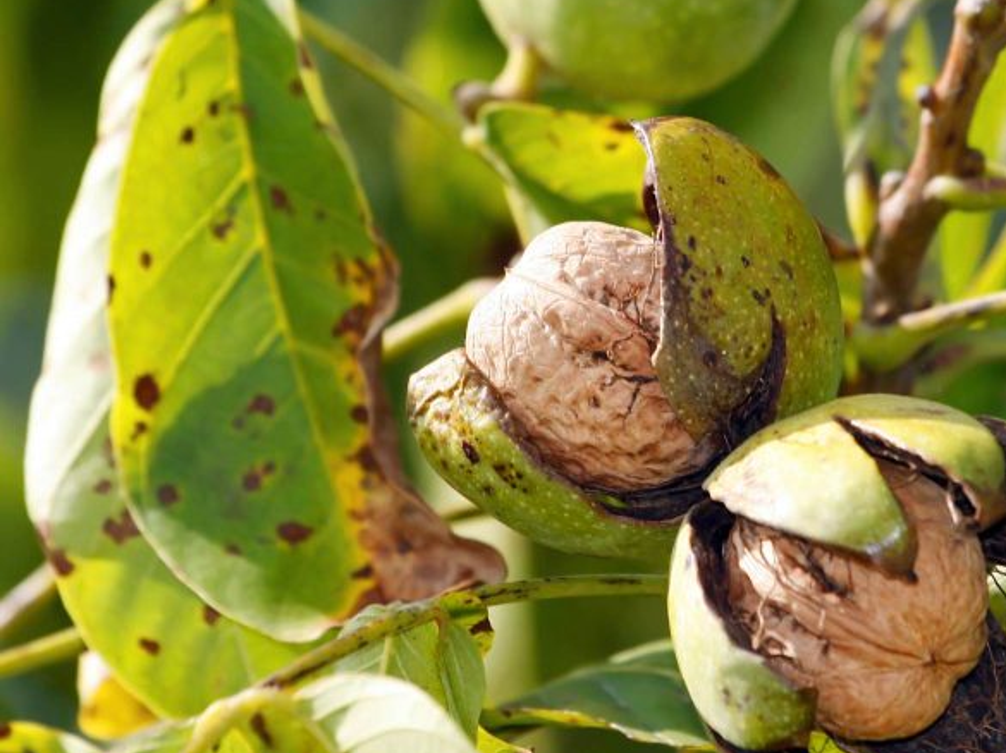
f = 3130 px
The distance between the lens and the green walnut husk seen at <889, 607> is 37.1 centimetres.
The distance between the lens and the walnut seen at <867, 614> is 37.1 centimetres.
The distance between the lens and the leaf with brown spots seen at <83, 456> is 43.6 centimetres.
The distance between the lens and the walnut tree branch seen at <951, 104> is 43.5 centimetres.
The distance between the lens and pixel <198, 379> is 43.4 centimetres.
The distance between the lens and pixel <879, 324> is 45.2 centimetres.
